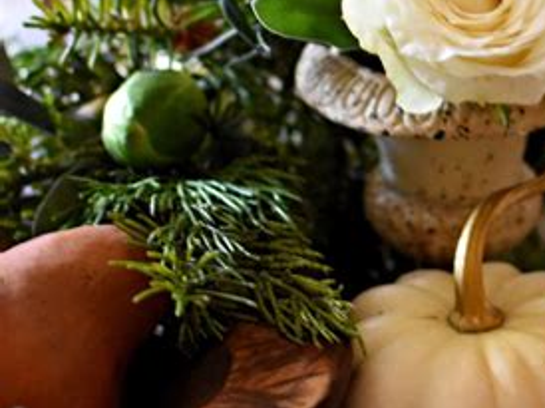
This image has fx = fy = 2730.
What's the camera's distance to the ceramic pedestal vase at x=432, y=156 (cm)? -> 83.4 centimeters
